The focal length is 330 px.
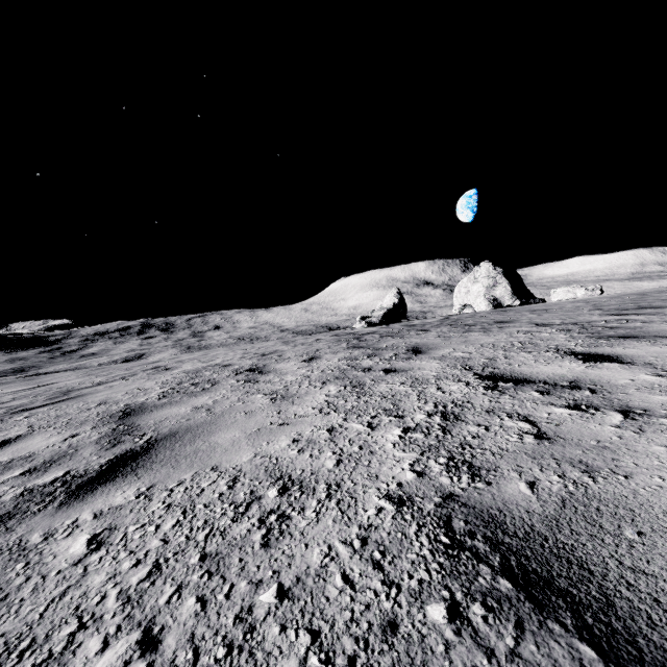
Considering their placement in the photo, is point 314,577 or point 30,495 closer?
point 314,577

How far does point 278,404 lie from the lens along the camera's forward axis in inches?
130

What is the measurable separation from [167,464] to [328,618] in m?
1.71

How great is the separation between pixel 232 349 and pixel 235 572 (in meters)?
13.3

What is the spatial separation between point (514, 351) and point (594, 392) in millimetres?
1752

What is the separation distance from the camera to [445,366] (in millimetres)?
3838

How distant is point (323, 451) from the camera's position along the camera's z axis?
206 centimetres

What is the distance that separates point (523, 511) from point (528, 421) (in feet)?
2.99

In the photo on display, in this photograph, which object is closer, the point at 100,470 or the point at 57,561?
the point at 57,561

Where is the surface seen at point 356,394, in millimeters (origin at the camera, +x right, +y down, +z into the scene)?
(228, 593, 3242)

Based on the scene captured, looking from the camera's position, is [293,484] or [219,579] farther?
[293,484]

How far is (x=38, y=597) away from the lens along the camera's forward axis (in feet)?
3.95

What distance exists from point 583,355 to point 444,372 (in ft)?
4.42

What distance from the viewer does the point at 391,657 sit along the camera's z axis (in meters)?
0.82

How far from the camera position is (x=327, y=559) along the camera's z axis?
1.17 meters

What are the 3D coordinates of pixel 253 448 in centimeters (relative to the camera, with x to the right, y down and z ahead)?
(-55, 79, 229)

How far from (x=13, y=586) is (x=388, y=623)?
1.44 metres

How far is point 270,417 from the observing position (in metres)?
2.80

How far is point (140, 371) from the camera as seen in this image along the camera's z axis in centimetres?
896

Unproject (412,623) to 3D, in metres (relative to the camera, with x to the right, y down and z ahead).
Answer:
(0.21, 0.78, 0.89)

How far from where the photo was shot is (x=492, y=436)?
1.91 metres

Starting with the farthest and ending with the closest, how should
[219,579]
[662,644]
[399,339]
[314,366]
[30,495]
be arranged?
[399,339], [314,366], [30,495], [219,579], [662,644]

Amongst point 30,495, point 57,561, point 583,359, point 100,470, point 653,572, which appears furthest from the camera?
point 583,359
